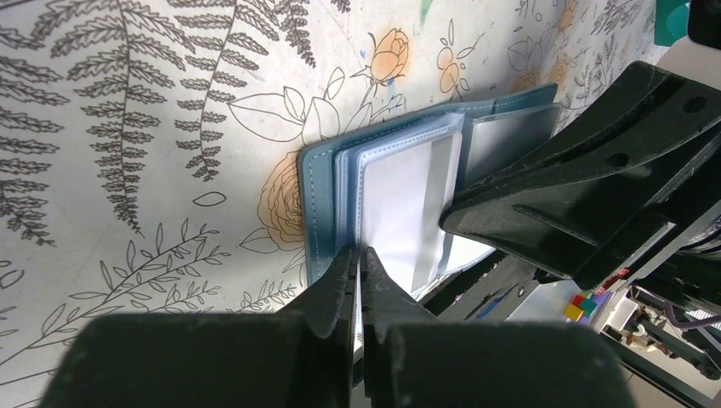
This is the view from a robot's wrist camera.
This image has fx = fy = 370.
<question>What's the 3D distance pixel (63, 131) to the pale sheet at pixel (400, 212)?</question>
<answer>Around 110 mm</answer>
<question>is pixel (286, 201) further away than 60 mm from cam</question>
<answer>Yes</answer>
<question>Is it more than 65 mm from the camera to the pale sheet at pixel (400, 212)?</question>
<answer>Yes</answer>
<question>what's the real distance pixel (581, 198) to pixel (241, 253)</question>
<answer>Around 157 mm</answer>
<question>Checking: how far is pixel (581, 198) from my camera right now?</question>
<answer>Around 175 mm</answer>
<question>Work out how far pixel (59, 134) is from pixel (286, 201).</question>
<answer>Around 63 mm</answer>
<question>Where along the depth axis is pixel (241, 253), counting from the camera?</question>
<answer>Around 122 mm</answer>
